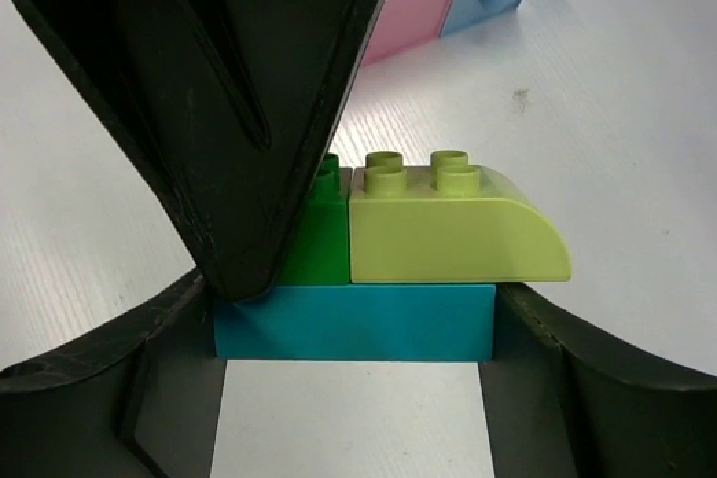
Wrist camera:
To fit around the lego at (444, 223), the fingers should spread 42 millimeters.
